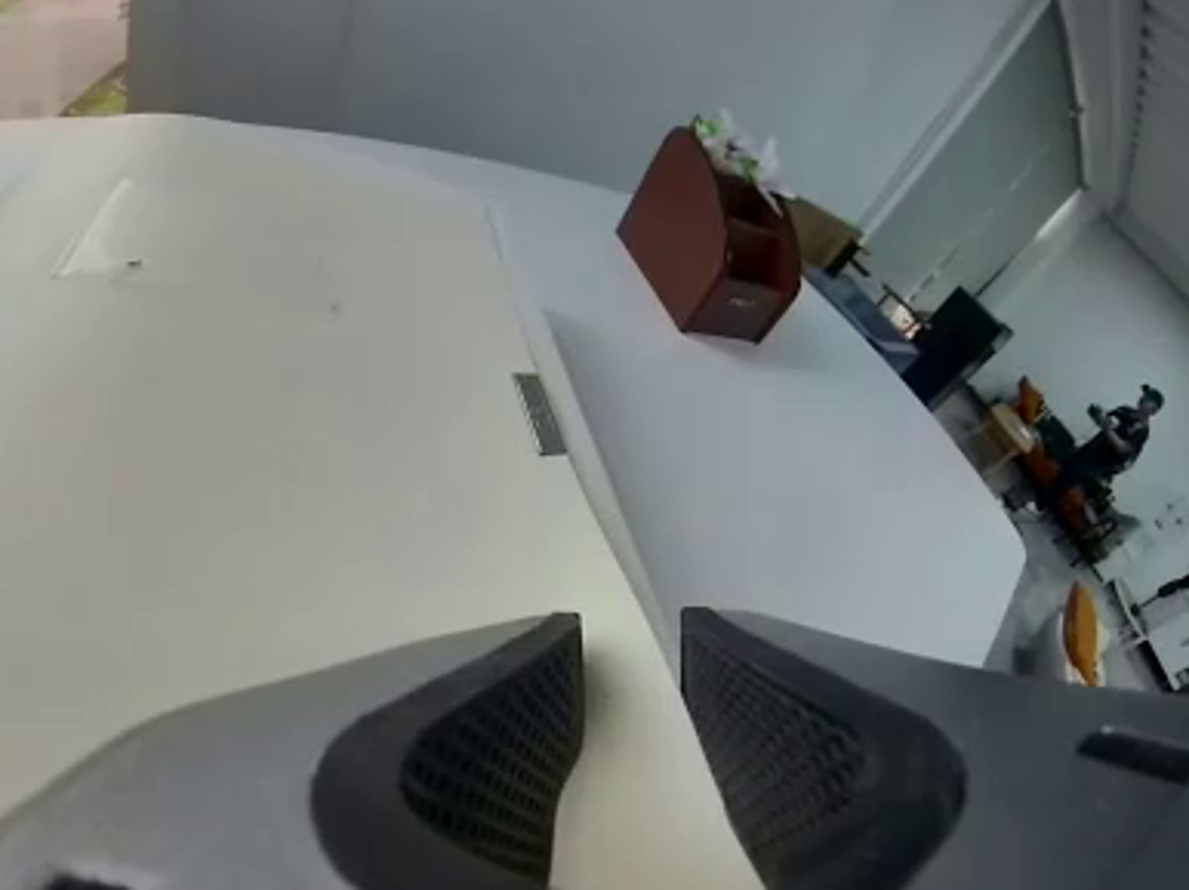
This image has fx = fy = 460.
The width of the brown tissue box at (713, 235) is 17.1 cm.
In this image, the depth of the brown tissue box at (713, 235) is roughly 33.7 cm.
